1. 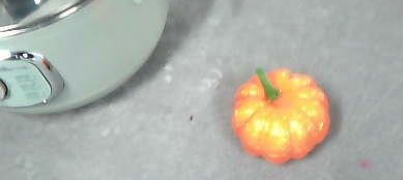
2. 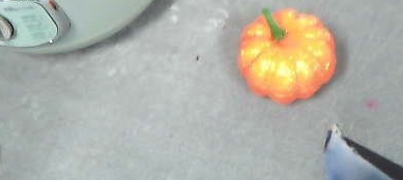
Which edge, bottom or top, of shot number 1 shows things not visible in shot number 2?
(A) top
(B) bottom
A
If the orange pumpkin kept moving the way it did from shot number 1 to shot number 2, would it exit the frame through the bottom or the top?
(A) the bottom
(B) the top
B
